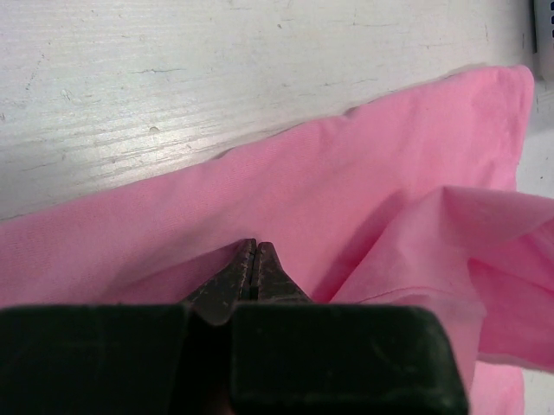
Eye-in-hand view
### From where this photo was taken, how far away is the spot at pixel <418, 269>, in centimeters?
It's 16 centimeters away.

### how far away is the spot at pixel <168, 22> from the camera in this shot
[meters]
It's 0.13 meters away.

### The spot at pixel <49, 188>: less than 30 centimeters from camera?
yep

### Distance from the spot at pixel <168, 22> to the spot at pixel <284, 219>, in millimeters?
Straight line: 93 millimeters.

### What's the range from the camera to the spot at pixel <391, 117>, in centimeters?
Roughly 20 centimeters.

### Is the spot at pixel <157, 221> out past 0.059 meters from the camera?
yep

